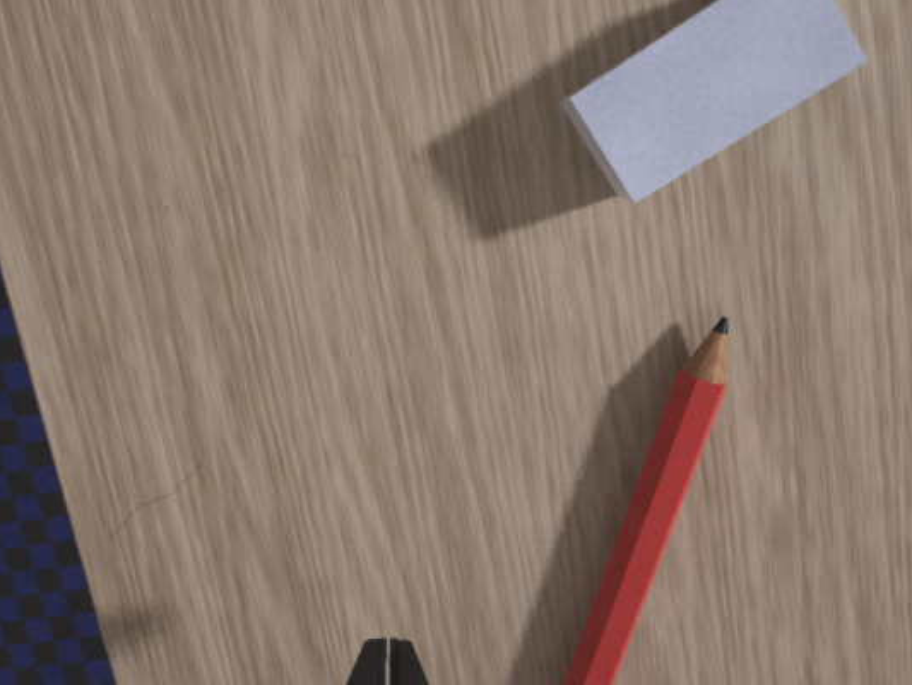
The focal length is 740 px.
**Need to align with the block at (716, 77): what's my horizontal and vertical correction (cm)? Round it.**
Right by 6 cm; up by 10 cm

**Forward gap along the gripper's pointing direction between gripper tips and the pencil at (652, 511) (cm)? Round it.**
Around 2 cm

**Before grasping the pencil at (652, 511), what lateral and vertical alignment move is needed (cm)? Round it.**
Right by 5 cm; up by 1 cm

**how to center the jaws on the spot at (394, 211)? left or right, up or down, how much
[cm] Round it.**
Right by 0 cm; up by 7 cm

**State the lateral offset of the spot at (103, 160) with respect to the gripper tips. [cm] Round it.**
Left by 6 cm

